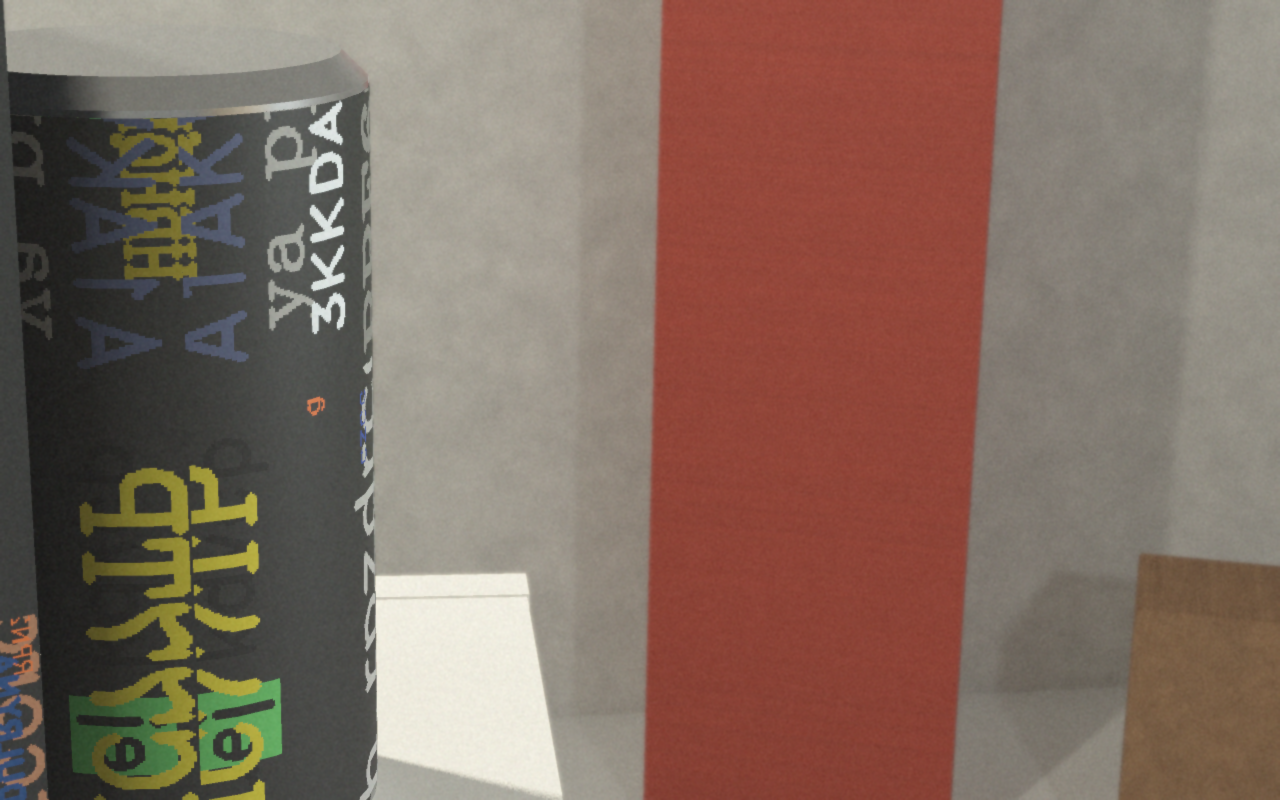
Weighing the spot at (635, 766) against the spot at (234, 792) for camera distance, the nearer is the spot at (234, 792).
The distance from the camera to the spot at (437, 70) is 325.1cm.
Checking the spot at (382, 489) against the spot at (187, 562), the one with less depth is the spot at (187, 562).
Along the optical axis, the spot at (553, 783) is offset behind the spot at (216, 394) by 6.2cm.
